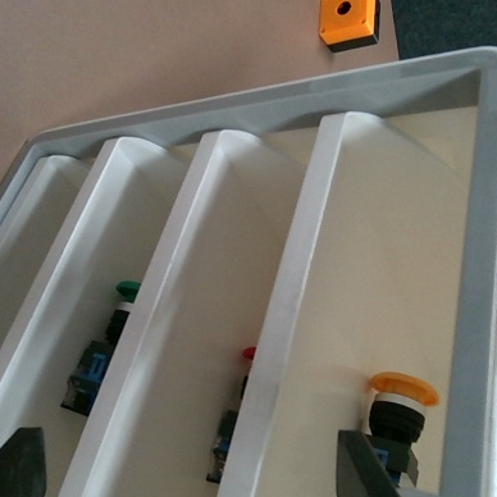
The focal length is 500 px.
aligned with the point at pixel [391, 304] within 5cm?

nope

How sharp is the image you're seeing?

Slightly soft and grainy

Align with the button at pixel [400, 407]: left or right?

For the button at pixel [400, 407], it's right.

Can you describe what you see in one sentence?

A pale tray with a grey rim is divided into compartments, some holding push buttons with green, red and orange caps, and an orange and black box lies on the surface beyond it.

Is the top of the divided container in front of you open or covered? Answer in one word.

Open

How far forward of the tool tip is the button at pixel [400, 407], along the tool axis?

10cm in the pointing direction.

